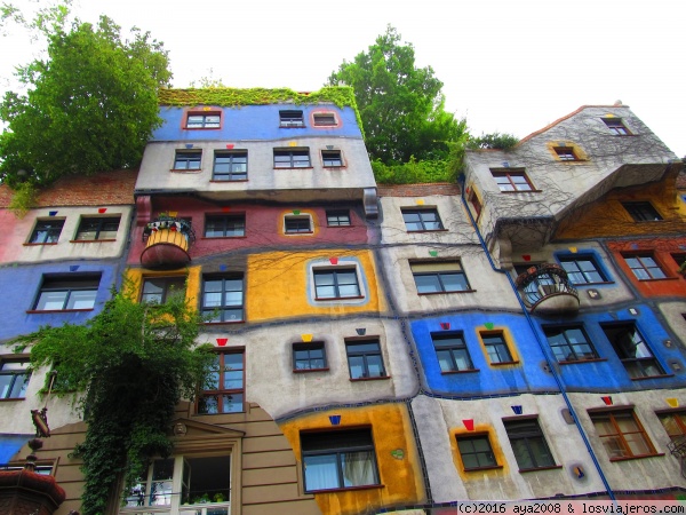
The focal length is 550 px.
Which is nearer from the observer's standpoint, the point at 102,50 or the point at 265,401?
the point at 265,401

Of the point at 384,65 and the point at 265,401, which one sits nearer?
the point at 265,401

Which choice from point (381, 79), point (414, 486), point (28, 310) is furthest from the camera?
point (381, 79)

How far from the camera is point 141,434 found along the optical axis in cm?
1146

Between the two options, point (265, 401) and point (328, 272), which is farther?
point (328, 272)

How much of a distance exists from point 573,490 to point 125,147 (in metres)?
17.2

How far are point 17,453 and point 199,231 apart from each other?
8.08 m

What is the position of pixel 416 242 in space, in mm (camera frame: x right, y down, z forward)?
(2441, -511, 18109)

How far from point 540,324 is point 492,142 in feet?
26.2

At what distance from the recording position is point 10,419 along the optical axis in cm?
1235

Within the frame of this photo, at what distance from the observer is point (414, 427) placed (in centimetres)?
1305

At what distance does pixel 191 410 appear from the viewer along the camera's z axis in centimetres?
1292

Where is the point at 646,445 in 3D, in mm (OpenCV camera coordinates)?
(7407, 4589, 13352)

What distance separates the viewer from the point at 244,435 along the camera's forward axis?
12.5m

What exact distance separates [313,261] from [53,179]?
379 inches

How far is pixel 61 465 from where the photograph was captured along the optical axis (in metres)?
11.7

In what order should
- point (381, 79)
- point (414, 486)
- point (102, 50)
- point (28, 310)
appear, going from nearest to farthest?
point (414, 486) < point (28, 310) < point (102, 50) < point (381, 79)

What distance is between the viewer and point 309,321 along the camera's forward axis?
49.9 ft

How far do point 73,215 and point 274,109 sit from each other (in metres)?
9.15

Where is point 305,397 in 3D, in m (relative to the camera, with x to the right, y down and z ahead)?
(-0.91, 3.44, 13.45)

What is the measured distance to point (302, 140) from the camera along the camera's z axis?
69.1 feet

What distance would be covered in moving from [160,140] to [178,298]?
9.53 m

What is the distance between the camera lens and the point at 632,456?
12.9 meters
